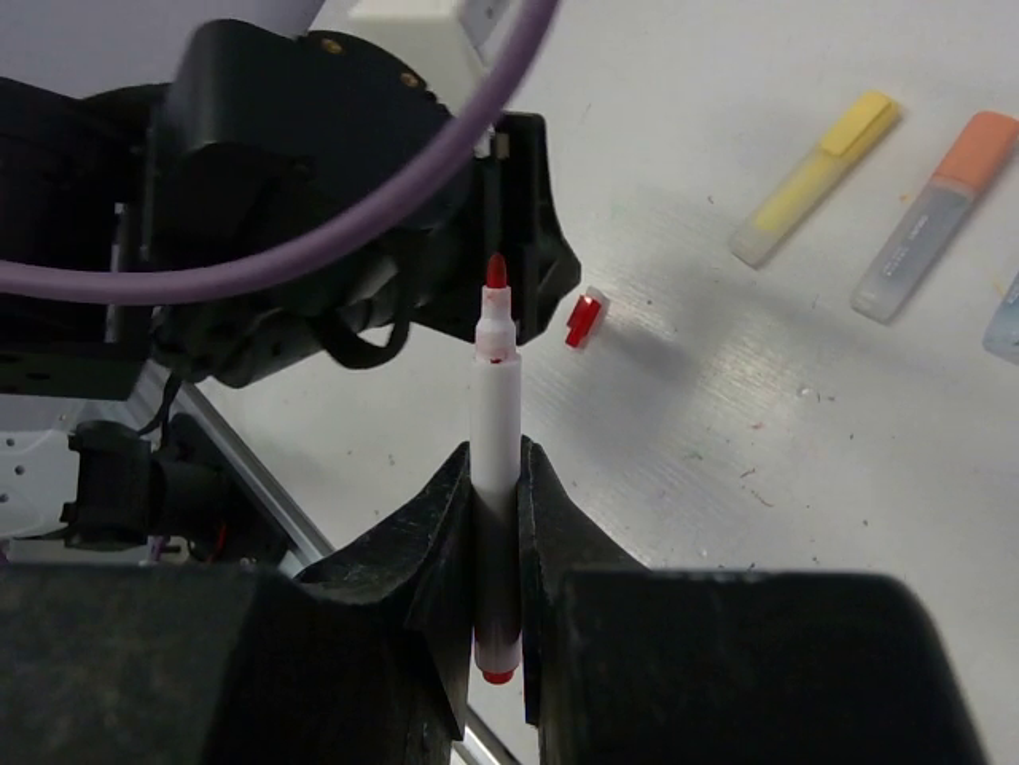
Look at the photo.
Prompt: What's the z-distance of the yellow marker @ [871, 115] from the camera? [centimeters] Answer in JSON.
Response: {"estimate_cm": 35.2}

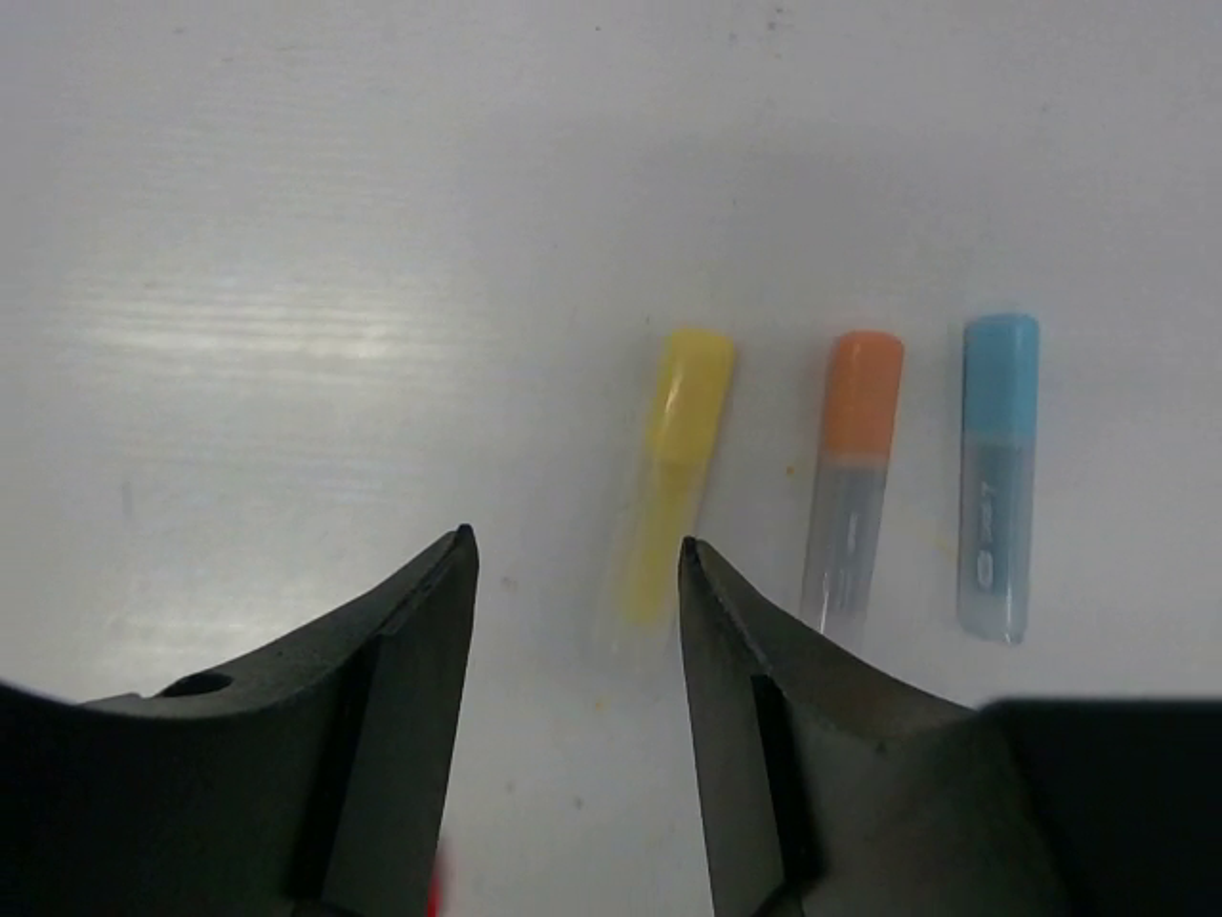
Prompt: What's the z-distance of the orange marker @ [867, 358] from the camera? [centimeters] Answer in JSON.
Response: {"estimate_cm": 25.1}

